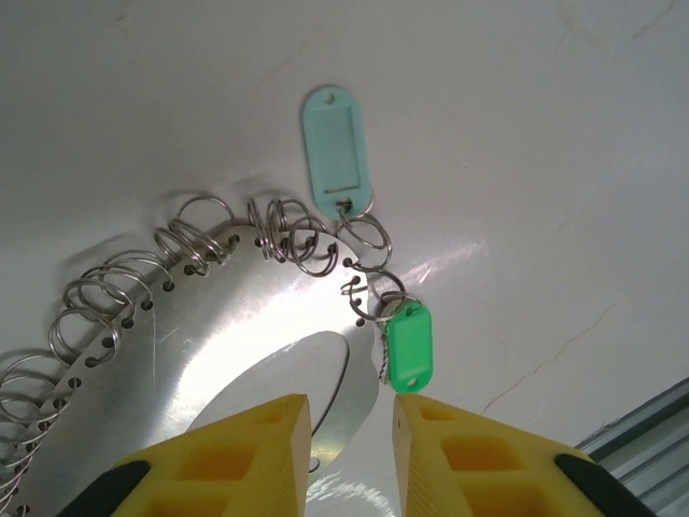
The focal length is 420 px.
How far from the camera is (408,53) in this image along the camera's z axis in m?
0.16

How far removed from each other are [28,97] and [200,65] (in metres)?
0.05

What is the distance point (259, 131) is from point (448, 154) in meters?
0.08

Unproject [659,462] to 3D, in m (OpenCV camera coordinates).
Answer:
(0.221, 0.144, 0.294)

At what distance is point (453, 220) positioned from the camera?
18.5 centimetres

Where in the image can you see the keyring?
(148, 305)

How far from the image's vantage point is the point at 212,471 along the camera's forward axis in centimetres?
7.1

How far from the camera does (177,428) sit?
17.0 centimetres

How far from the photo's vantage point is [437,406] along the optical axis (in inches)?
3.25

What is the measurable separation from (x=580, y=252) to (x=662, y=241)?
58 mm

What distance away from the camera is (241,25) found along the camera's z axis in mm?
138

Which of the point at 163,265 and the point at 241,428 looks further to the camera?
the point at 163,265

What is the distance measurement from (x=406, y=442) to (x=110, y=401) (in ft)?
0.43

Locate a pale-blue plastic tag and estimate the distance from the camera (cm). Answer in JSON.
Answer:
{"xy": [336, 140], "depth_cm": 15.8}

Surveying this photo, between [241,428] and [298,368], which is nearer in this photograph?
[241,428]

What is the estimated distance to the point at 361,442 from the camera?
0.20 m

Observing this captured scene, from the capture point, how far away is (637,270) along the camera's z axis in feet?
0.76

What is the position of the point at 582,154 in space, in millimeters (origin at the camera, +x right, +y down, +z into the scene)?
(111, -48, 197)

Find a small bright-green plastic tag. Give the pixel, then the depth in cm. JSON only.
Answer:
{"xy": [409, 345], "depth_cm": 19.0}

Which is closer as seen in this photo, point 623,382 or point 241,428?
point 241,428
